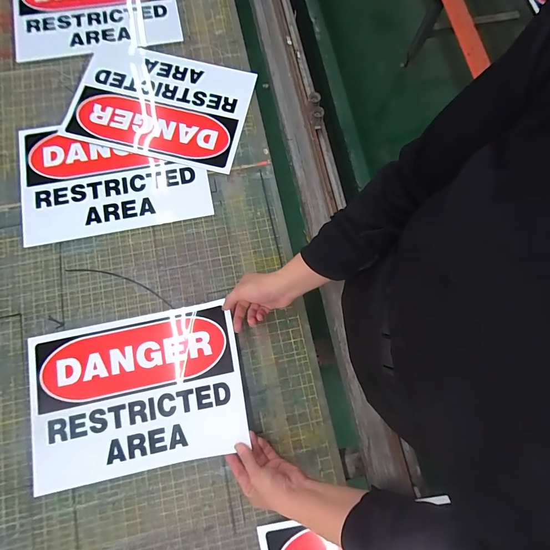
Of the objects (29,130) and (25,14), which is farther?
(25,14)

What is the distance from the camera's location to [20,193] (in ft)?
1.973

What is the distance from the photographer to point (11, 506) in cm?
49.7

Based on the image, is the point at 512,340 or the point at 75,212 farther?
the point at 75,212

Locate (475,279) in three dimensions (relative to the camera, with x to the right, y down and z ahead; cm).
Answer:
(30.6, 0.6, 48.0)

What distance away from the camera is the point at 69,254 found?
1.925 feet

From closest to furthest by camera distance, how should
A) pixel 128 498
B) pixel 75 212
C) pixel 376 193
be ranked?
pixel 376 193, pixel 128 498, pixel 75 212

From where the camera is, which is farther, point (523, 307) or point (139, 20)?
point (139, 20)

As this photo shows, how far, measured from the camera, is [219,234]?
1.995 feet

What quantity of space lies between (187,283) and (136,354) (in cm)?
15.2

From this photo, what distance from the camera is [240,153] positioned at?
0.645m

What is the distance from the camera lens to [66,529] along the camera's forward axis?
1.613 ft

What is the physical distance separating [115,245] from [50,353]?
0.217 meters

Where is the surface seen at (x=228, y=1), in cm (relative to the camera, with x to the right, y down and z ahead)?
(-11.0, -64.9, 74.6)

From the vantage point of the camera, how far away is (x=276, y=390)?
0.549 m

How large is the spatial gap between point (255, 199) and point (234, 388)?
0.358m

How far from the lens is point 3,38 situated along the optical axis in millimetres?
678

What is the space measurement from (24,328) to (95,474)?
10.98 inches

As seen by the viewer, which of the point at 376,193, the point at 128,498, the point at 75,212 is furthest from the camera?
the point at 75,212

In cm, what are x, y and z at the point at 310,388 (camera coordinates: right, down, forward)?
(6.2, 20.0, 55.2)

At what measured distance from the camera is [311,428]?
53.8 cm

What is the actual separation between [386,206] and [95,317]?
0.519 meters

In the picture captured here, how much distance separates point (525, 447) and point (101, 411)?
635mm
